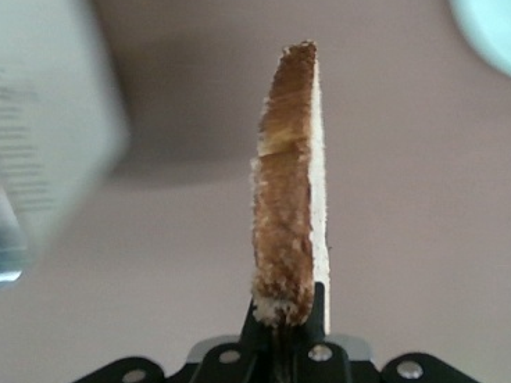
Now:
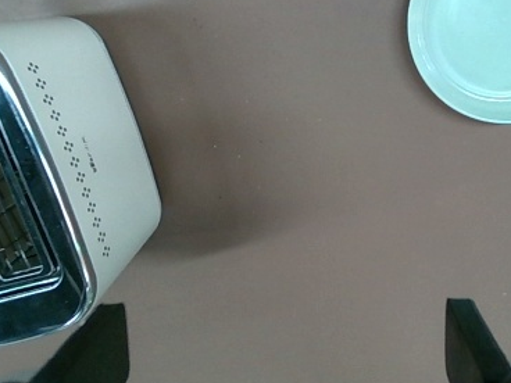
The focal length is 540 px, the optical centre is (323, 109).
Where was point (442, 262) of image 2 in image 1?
[442, 227]
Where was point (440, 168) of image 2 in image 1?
[461, 125]
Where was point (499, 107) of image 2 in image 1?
out of view
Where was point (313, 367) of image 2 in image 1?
hidden
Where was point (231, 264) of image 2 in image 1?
[197, 200]
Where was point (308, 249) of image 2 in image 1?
hidden
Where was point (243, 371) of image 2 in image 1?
[204, 307]
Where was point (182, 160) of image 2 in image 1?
[145, 76]
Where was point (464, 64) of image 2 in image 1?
out of view
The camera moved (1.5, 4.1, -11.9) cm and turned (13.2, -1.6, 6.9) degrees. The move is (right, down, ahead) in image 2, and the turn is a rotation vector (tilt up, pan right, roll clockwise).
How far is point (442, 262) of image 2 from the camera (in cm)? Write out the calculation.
Same point in image 1: (442, 227)
Lens distortion: small
With the camera's turn undone = (442, 227) rotated by (-13.2, 1.6, -6.9) degrees = (491, 350)
Shift in y = 350 − 262 = 88 px
Pixels from centre = 350 − 109 = 241 px
Depth = (focal length × move down − pixels from centre × move ahead) / shift = (540 × 4.1 − 241 × (-11.9)) / 88 = (2214 − (-2867.9)) / 88 = 5081.9 / 88 = 57.7 cm
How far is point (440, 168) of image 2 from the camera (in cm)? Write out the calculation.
Same point in image 1: (461, 125)
Lens distortion: small
With the camera's turn undone = (461, 125) rotated by (-13.2, 1.6, -6.9) degrees = (490, 234)
Shift in y = 234 − 168 = 66 px
Pixels from centre = 234 − 109 = 125 px
Depth = (focal length × move down − pixels from centre × move ahead) / shift = (540 × 4.1 − 125 × (-11.9)) / 66 = (2214 − (-1487.5)) / 66 = 3701.5 / 66 = 56.1 cm
